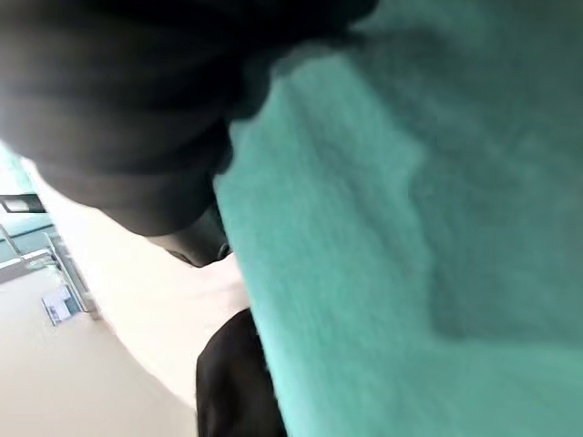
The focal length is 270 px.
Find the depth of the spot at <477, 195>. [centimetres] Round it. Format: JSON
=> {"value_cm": 6}
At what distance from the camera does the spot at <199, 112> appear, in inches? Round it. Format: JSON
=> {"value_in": 3}
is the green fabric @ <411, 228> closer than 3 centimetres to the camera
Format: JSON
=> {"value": false}
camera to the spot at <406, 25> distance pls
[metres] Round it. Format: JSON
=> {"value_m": 0.06}
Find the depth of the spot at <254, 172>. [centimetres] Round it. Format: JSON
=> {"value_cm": 8}
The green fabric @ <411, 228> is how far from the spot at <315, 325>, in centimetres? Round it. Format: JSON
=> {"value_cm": 4}
